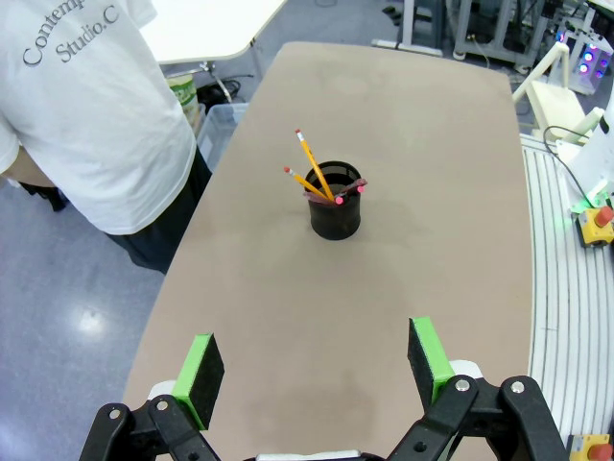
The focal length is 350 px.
(1) please estimate depth for point (562, 346)
A) 928 mm
B) 1557 mm
C) 554 mm
Solution: C
(2) Compute the depth of point (583, 413) in camera coordinates.
A) 172 mm
B) 799 mm
C) 287 mm
D) 479 mm
Solution: D
(3) How much distance lies between point (562, 346) and point (129, 213), point to point?
A) 1395 mm
B) 939 mm
Solution: B
(4) Quick sanity check: point (67, 249) more than 3000 mm out from the camera?
A) No
B) Yes
Solution: A
(5) Which one is farther, camera-wise: point (129, 213) or point (343, 396)?
A) point (343, 396)
B) point (129, 213)
Solution: B
(6) How far from the camera would you say point (372, 296) is?
A) 512 mm
B) 251 mm
Solution: A
